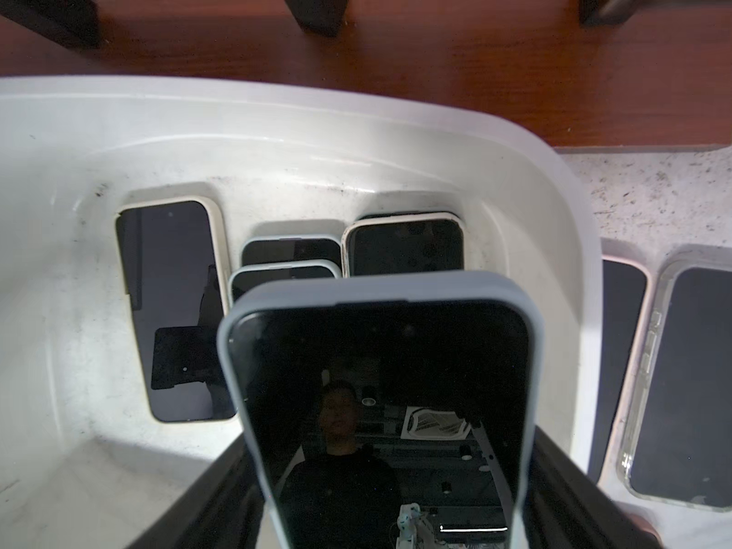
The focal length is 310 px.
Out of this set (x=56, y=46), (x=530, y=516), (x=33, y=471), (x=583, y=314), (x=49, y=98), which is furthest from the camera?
(x=33, y=471)

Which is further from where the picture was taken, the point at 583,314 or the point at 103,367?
the point at 103,367

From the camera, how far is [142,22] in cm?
20.5

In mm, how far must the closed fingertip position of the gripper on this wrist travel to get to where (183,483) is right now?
249

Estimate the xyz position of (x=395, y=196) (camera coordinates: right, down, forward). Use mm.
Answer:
(20, -48, 201)

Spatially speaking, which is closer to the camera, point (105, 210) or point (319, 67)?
point (319, 67)

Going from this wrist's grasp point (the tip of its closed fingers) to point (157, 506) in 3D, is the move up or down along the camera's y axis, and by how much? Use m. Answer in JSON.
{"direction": "down", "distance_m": 0.117}

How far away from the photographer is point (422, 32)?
0.178m

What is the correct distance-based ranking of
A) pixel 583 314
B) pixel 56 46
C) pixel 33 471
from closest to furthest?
pixel 583 314
pixel 56 46
pixel 33 471

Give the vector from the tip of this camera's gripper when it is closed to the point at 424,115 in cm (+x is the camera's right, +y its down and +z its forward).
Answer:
(1.7, -11.1, 2.9)

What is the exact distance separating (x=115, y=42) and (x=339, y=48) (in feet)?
0.486

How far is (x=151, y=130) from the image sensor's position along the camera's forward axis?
0.599 ft

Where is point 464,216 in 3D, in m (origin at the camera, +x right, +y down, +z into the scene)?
(0.063, -0.034, 0.190)

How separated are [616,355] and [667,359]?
1.26 inches

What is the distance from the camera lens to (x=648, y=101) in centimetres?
16.2

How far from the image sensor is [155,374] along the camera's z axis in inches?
9.49

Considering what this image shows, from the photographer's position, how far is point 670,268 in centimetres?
18.0

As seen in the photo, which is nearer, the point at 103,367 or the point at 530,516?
the point at 530,516

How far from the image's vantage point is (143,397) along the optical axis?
0.257 m

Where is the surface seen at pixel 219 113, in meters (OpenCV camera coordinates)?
(-0.069, -0.072, 0.152)

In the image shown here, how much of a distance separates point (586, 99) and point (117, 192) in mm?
318

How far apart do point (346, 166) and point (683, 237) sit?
0.220m

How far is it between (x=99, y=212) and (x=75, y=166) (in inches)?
1.22

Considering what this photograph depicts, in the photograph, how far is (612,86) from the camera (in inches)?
6.49

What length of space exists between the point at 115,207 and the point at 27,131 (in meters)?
0.058

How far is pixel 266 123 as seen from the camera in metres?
0.158

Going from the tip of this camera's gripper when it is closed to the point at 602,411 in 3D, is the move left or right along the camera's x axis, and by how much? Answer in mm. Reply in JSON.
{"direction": "right", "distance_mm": 152}
